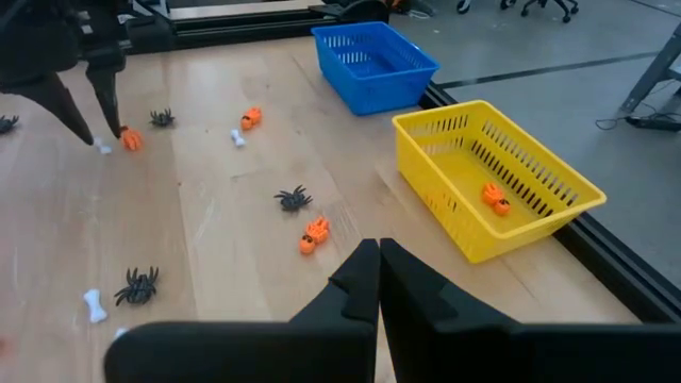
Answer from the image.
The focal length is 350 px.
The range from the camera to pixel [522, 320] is 26 cm.
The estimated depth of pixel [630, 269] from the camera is 27 cm.
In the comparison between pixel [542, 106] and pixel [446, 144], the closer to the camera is pixel [446, 144].
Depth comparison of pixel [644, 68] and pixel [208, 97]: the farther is pixel [644, 68].
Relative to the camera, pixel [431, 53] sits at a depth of 261 cm.
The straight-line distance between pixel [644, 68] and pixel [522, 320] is 342 cm.
